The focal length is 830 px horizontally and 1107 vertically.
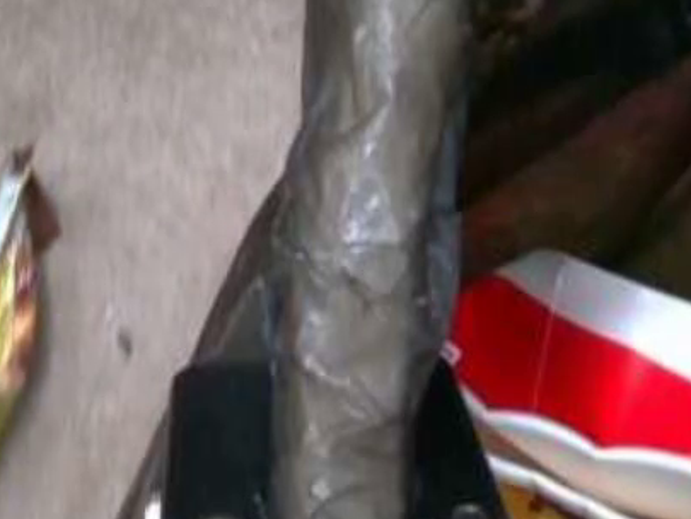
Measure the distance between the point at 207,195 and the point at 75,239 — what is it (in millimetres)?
86

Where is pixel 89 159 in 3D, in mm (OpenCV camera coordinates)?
(-165, -49, 538)

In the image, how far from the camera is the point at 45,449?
1.390 ft

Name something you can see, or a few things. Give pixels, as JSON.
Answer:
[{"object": "red-and-white cup", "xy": [638, 379]}]

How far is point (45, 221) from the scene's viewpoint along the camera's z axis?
498mm

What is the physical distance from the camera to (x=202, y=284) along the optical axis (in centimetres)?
50.1

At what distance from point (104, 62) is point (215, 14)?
9.2cm

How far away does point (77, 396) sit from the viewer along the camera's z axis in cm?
44.3

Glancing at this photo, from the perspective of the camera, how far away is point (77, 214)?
0.51m

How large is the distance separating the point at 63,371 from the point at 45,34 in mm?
231

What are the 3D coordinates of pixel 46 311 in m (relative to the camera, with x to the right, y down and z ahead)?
(-0.171, 0.022, 0.471)

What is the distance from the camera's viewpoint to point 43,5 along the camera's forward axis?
0.61 metres

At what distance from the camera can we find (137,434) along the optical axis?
43.9 cm

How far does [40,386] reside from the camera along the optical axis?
0.44 metres
